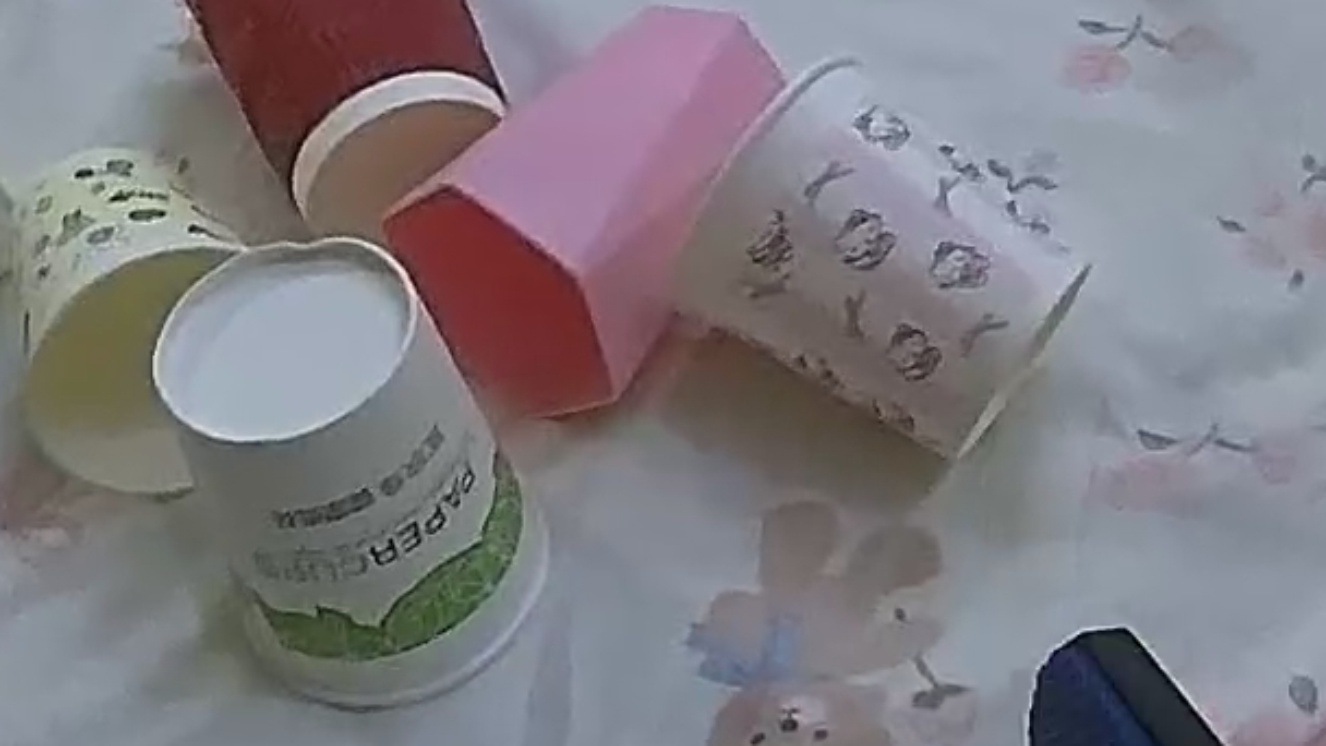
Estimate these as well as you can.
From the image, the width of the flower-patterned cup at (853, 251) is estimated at 73 mm.
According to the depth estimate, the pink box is 279 mm from the camera.
